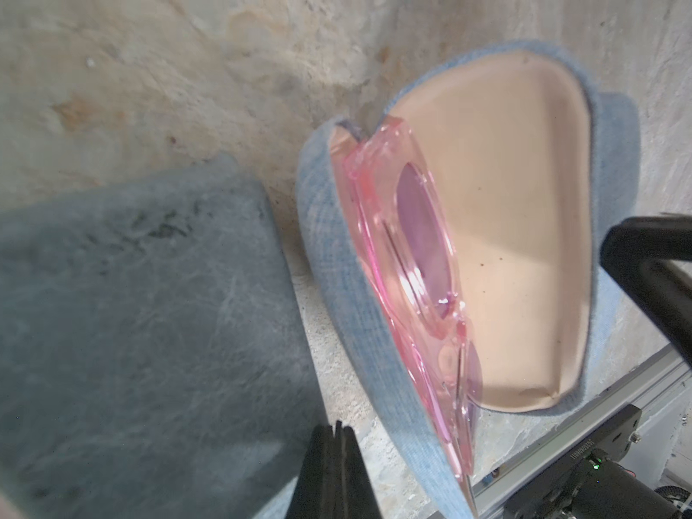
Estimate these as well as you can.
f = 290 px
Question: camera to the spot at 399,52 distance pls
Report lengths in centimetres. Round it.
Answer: roughly 10 centimetres

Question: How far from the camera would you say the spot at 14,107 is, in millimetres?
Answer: roughly 64 millimetres

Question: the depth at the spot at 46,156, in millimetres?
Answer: roughly 68 millimetres

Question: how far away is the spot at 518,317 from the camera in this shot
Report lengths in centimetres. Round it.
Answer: roughly 11 centimetres

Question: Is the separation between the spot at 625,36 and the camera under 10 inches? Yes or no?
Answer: yes

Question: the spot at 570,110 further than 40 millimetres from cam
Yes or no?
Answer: yes

